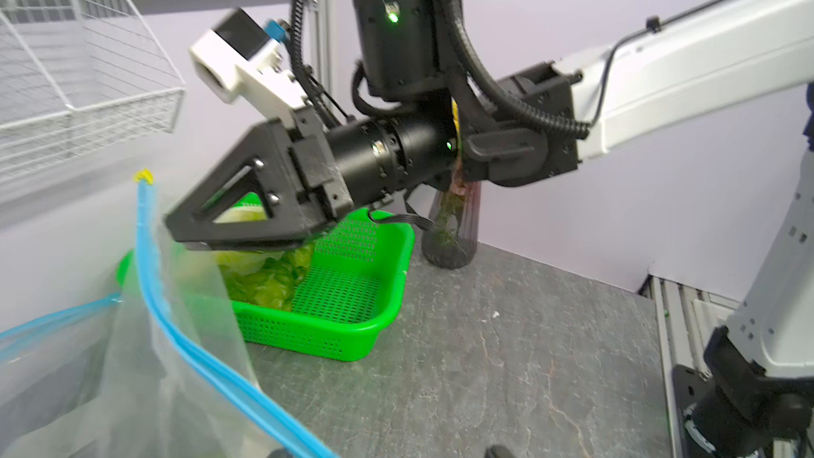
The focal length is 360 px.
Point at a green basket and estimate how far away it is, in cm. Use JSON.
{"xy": [346, 305], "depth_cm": 57.3}
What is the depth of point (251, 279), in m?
0.474
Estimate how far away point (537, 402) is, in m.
0.465
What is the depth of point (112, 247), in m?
0.530
